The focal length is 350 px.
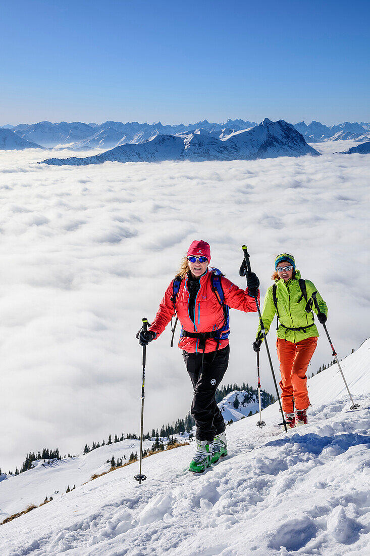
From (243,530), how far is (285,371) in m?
3.92

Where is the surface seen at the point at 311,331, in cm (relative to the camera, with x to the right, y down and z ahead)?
(250, 106, 686)

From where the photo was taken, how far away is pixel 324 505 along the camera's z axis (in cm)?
357

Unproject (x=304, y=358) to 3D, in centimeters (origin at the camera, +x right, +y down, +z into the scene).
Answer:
(232, 157, 677)

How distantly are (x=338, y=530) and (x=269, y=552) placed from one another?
69 cm

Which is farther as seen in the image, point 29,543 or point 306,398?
point 306,398

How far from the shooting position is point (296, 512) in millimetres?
3537

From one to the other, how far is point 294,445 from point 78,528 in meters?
3.20

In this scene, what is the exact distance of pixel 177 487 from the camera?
4895mm

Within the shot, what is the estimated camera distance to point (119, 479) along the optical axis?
693cm

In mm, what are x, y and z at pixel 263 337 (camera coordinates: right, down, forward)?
(1581, 1190, 6980)

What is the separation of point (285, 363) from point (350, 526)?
387cm

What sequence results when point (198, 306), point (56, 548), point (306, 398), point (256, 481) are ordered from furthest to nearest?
1. point (306, 398)
2. point (198, 306)
3. point (256, 481)
4. point (56, 548)

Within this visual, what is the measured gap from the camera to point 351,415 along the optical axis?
20.6ft

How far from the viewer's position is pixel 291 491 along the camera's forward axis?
420 cm

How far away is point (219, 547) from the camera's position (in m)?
3.39

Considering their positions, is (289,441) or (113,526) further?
(289,441)

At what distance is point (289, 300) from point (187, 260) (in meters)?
2.46

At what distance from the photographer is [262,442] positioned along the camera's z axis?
254 inches

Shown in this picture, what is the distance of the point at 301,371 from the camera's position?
22.4ft

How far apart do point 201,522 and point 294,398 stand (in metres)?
3.89

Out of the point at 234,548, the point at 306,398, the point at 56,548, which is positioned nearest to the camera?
the point at 234,548

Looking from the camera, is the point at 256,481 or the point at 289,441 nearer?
the point at 256,481
